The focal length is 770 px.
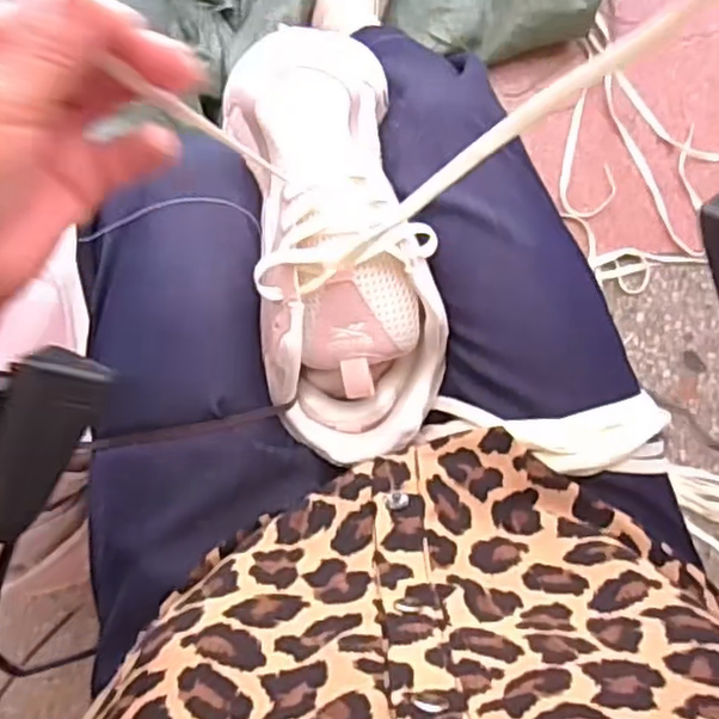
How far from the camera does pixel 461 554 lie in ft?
1.166

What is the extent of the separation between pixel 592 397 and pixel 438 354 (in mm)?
93

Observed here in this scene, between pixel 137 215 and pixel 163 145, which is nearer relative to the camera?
pixel 163 145

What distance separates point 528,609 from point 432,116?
0.299 metres

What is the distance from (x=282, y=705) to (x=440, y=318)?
23.3 cm

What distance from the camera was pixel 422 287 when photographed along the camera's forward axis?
42.9cm

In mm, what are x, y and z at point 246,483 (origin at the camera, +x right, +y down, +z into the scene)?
(-61, 69, 437)

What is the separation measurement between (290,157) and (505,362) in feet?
0.550

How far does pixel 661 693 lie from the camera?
0.753ft

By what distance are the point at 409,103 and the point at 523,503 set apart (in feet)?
0.847

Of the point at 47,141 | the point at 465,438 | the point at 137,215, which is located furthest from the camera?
the point at 137,215

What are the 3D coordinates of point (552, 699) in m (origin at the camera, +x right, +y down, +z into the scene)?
(0.058, 0.101, 0.224)

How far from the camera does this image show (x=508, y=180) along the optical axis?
1.488ft

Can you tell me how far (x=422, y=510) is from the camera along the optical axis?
0.371 meters

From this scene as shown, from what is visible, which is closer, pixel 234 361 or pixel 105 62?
pixel 105 62

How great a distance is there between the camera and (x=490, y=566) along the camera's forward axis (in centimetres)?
35.1

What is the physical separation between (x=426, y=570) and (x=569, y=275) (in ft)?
0.708

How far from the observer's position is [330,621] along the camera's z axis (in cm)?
32.0

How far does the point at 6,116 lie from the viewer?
0.854 ft

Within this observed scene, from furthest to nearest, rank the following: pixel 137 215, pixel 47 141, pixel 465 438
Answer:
pixel 137 215 > pixel 465 438 > pixel 47 141

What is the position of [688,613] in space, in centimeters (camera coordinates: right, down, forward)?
(12.8, 9.8, 28.7)

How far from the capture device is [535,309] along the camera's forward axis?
0.444 m
